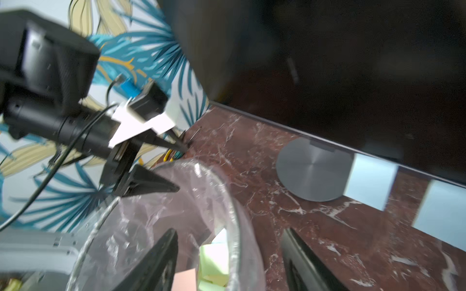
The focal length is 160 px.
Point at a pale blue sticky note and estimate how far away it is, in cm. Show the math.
Pixel: (372, 174)
Edge pixels: (363, 203), (377, 158)
Size in the image = sqrt((377 - 363)**2 + (203 - 158)**2) = 47 px
True size ~ 7.2 cm
Depth = focal length * true size / size in the image = 160 * 7.2 / 47 = 24.5 cm
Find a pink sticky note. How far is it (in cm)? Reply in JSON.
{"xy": [185, 278], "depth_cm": 28.5}
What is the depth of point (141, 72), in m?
0.613
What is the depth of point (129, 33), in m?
0.551
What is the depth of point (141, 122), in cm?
18.5
